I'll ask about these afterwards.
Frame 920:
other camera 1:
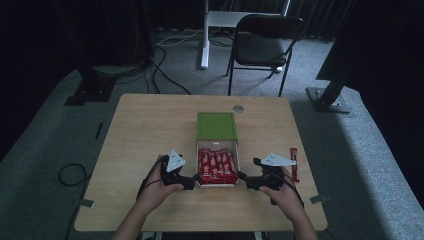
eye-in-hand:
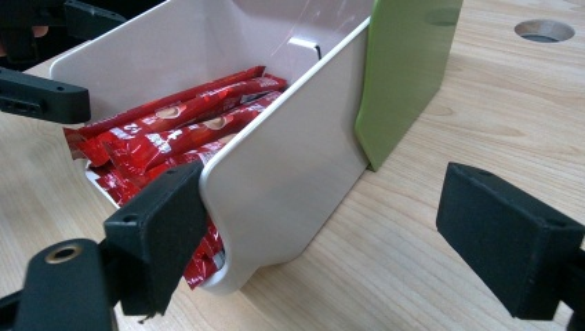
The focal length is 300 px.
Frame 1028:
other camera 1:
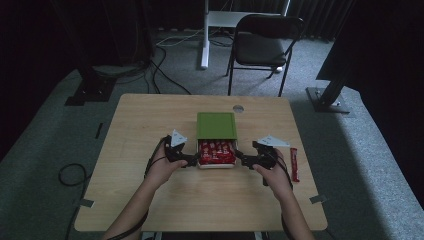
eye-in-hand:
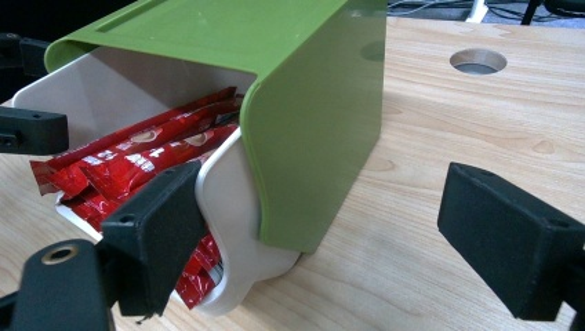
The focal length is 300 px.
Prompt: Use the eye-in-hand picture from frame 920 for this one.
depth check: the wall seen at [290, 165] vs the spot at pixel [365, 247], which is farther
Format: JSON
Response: {"estimate": "spot at pixel [365, 247]"}

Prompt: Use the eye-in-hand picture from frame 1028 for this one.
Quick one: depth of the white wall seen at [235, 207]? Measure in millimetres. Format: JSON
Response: {"estimate_mm": 97}

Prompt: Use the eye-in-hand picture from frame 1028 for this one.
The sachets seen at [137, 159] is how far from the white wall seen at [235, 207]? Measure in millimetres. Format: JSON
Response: {"estimate_mm": 109}

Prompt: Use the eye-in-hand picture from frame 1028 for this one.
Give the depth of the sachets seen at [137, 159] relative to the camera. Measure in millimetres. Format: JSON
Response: {"estimate_mm": 177}

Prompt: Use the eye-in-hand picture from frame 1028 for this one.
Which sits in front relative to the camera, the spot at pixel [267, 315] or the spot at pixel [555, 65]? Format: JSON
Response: {"estimate": "spot at pixel [267, 315]"}

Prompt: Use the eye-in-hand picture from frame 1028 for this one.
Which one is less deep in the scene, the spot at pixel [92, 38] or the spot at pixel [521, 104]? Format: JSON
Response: {"estimate": "spot at pixel [92, 38]"}

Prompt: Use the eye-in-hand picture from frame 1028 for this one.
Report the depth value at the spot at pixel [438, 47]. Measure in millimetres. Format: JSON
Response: {"estimate_mm": 329}

